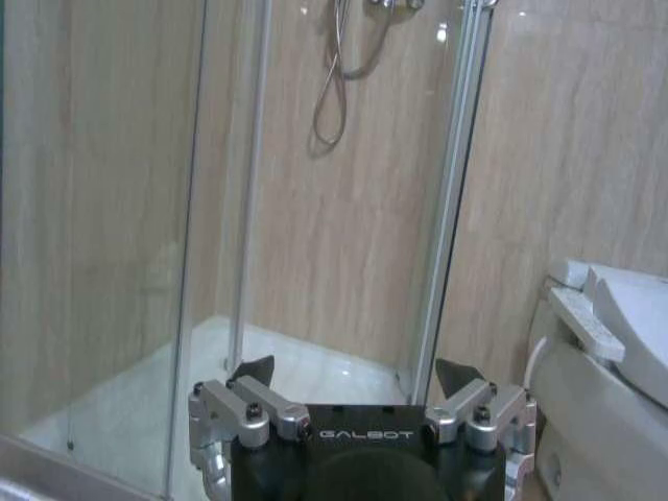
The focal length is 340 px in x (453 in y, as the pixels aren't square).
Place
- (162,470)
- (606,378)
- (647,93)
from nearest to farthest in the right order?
(162,470) → (606,378) → (647,93)

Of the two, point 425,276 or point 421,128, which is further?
point 421,128

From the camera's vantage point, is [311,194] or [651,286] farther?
[311,194]

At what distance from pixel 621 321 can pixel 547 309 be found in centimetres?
25.7

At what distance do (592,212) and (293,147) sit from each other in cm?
110.3

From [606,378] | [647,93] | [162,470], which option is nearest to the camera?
[162,470]

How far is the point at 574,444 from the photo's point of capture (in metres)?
0.958

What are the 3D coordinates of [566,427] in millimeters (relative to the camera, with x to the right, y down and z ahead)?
(657, 379, 991)

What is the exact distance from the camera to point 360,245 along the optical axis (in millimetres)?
1326

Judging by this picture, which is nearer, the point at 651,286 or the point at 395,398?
the point at 651,286

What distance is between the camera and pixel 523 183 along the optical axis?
124.0 centimetres

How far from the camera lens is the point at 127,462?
2.152ft

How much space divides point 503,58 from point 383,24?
440 mm

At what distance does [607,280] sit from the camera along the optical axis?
948 millimetres

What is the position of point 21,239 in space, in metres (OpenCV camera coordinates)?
(-0.580, -0.019, 0.619)

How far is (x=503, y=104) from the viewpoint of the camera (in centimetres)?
123.0

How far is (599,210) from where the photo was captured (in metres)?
1.211

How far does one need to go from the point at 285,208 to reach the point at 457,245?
0.668 meters

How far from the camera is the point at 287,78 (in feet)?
4.338

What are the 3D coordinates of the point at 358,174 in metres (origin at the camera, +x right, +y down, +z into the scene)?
(0.071, -0.227, 1.310)

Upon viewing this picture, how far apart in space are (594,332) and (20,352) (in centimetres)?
124.5

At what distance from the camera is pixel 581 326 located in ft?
2.802

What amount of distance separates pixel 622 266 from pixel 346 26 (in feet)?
3.906
